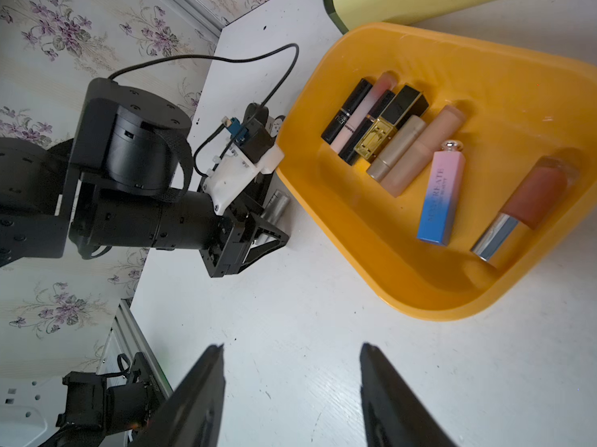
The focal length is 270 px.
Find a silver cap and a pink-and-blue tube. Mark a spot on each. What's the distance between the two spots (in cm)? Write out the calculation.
Silver cap: pixel (495, 237), depth ≈ 18.2 cm
Pink-and-blue tube: pixel (440, 196), depth ≈ 21.3 cm
Gap across the image ≈ 3.3 cm
Depth gap = 21.3 - 18.2 = 3.1 cm
Distance = sqrt(gap across the image^2 + depth gap^2) = sqrt(3.3^2 + 3.1^2) = 4.5 cm
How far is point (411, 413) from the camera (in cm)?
6.5
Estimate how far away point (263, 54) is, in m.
0.513
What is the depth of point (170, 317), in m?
0.504
